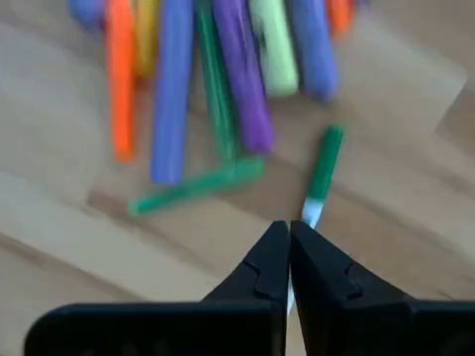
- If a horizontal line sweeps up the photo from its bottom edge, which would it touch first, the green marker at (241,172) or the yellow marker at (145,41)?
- the green marker
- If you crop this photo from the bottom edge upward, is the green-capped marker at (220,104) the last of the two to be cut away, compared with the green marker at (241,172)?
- yes
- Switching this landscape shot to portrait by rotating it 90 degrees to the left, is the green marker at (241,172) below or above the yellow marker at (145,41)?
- above
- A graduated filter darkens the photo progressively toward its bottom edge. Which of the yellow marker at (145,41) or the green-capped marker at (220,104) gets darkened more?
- the green-capped marker
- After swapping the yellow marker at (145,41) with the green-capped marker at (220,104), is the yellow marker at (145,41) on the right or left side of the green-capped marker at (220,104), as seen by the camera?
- right
